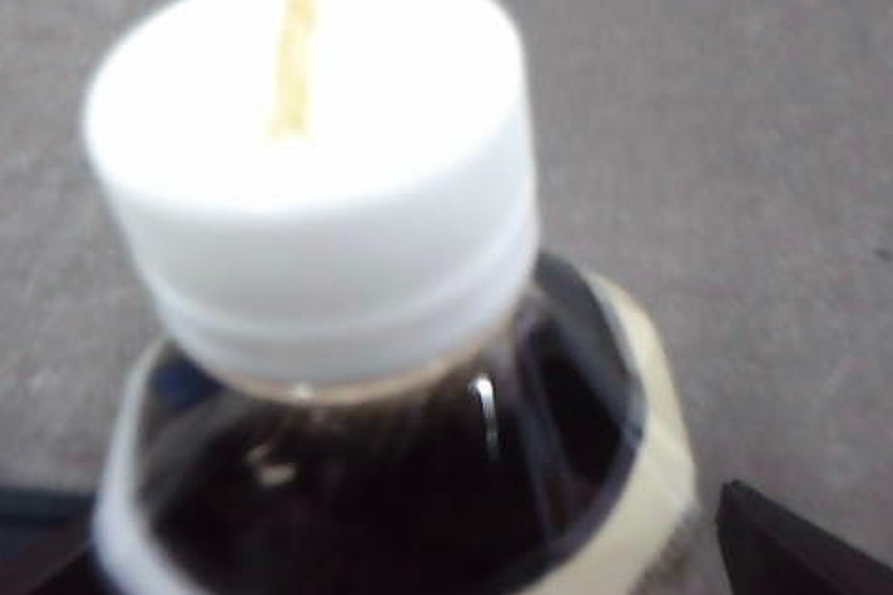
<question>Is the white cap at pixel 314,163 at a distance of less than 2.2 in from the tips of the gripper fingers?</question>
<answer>No.</answer>
